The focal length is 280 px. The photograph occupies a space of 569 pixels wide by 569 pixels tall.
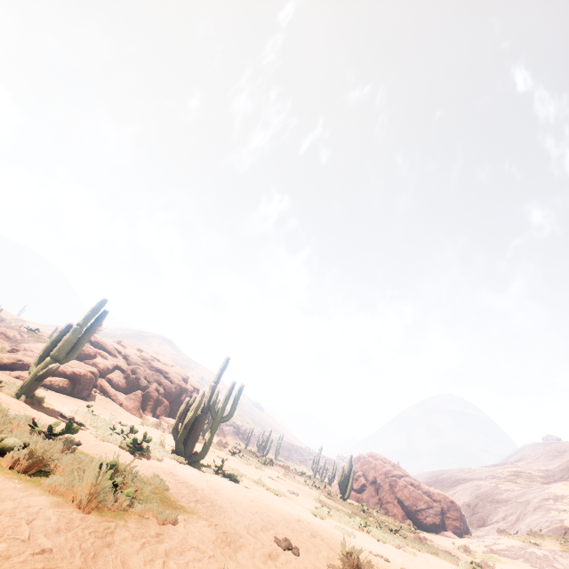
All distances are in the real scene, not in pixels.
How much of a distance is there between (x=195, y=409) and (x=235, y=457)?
469 inches

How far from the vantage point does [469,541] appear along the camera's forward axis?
21.9m

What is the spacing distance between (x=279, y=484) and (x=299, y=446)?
6284cm

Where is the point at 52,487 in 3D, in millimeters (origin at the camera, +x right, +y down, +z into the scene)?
(-2942, 2570, 3600)

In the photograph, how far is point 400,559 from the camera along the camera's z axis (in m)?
8.32

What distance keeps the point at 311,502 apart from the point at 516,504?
1559 inches

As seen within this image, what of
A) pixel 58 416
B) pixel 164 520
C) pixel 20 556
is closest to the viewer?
pixel 20 556

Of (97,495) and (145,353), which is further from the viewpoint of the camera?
(145,353)

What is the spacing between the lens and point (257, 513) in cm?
680

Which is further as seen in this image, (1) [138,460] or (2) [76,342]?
(2) [76,342]

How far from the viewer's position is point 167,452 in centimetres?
977

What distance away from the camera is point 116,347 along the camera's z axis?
22500mm

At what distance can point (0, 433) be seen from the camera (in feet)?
15.2

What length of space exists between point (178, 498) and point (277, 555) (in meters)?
2.09

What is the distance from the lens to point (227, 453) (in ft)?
62.2

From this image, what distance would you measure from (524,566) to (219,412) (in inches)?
965

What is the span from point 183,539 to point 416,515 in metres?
29.1

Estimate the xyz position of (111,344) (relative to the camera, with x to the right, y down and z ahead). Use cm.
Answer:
(-1383, 480, 2275)

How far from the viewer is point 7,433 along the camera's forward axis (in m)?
4.51

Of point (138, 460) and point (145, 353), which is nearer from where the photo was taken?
point (138, 460)

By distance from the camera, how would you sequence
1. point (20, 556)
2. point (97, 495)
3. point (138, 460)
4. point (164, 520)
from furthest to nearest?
point (138, 460), point (164, 520), point (97, 495), point (20, 556)

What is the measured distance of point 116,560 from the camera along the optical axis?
264 cm

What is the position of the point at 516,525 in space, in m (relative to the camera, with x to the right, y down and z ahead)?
(24.76, 25.71, 30.30)
